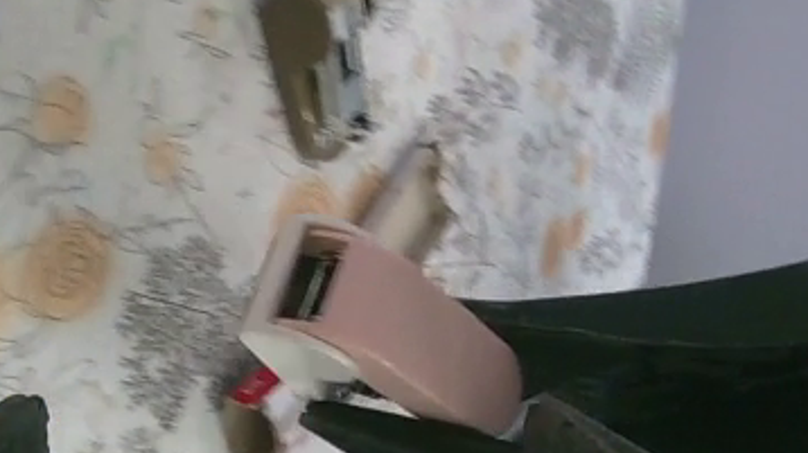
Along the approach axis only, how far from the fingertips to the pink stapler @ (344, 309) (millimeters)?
25 millimeters
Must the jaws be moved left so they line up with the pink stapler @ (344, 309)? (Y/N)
N
